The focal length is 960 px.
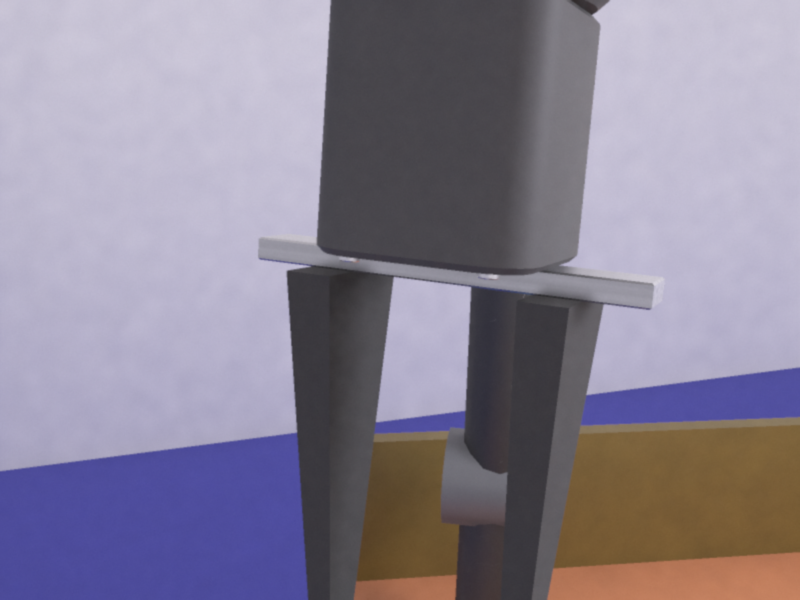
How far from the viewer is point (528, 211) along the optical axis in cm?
20.4

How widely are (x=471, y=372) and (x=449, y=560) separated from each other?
311 millimetres

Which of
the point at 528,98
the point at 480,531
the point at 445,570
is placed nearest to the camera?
the point at 528,98

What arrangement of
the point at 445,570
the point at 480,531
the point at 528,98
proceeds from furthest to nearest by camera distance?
the point at 445,570 > the point at 480,531 > the point at 528,98

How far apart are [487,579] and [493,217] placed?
2.106 ft

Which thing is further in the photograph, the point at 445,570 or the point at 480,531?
the point at 445,570

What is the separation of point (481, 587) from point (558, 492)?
594mm

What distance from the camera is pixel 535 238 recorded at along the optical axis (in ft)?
0.679

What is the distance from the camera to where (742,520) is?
3.383ft

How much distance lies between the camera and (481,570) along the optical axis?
2.600 feet

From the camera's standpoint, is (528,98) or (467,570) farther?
(467,570)

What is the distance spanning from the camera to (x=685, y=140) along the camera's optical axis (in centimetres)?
362.2

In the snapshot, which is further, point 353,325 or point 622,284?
point 353,325

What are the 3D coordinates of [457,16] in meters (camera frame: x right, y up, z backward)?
(0.012, 0.059, -0.200)

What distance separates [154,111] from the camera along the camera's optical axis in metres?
2.849

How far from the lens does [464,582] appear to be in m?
0.807

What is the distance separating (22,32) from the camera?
265.9cm

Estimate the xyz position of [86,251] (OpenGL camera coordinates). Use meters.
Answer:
(-0.935, 0.145, -2.877)

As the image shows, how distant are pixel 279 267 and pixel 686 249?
1.637 meters

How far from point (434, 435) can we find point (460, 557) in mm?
165

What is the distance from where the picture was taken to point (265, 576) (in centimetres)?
242.7

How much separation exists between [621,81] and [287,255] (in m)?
3.392

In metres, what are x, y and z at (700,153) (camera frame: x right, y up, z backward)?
(1.142, 0.557, -3.665)
